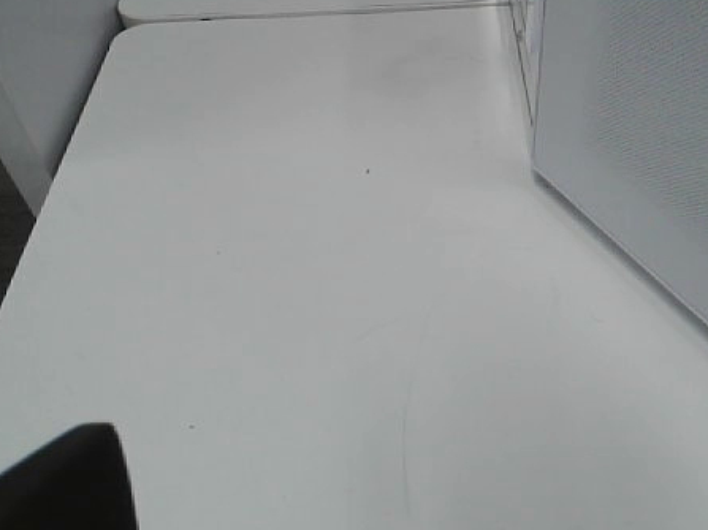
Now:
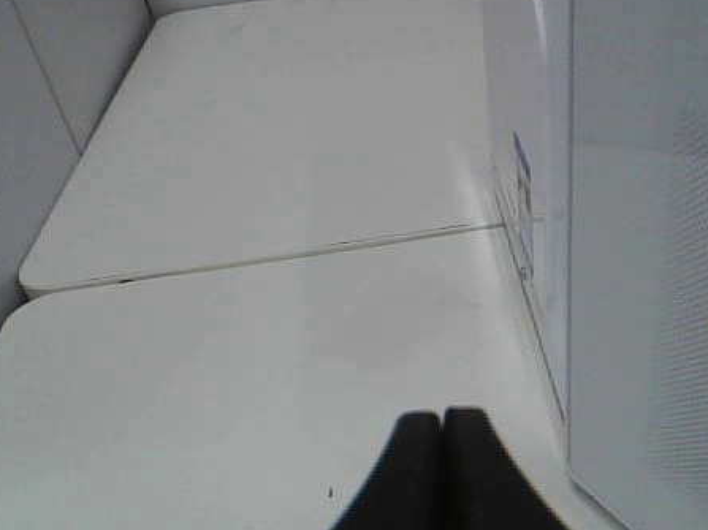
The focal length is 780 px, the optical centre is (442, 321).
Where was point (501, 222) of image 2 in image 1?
[508, 1]
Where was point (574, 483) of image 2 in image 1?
[538, 176]
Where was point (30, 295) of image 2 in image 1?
[127, 23]
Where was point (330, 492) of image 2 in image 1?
[366, 173]
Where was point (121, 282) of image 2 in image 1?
[201, 20]
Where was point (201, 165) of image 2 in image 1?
out of view
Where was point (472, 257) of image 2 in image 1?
[483, 26]
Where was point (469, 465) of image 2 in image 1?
on the gripper
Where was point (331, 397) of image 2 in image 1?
[368, 115]
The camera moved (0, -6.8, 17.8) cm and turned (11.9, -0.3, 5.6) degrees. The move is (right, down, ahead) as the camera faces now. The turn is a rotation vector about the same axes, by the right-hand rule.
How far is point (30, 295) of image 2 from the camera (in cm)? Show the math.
Match in image 1: (127, 23)
Lens distortion: small
With the camera's turn undone = (127, 23) rotated by (-11.9, 0.3, -5.6) degrees = (129, 227)
Parallax in x = 129 − 30 = 99 px
Pixels from centre = 129 − 442 = -313 px
Depth = (focal length × move right − pixels from centre × move ahead) ÷ parallax = (780 × 0 − (-313) × 17.8) ÷ 99 = (0 − (-5571.4)) ÷ 99 = 5571.4 ÷ 99 = 56.3 cm
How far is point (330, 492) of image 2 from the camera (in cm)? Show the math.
Match in image 1: (366, 173)
Lens distortion: small
With the camera's turn undone = (366, 173) rotated by (-11.9, 0.3, -5.6) degrees = (365, 344)
Parallax in y = 344 − 492 = -148 px
Pixels from centre = 344 − 321 = 23 px
Depth = (focal length × move down − pixels from centre × move ahead) ÷ parallax = (780 × (-6.8) − 23 × 17.8) ÷ (-148) = (-5304 − 409.4) ÷ (-148) = -5713.4 ÷ (-148) = 38.6 cm
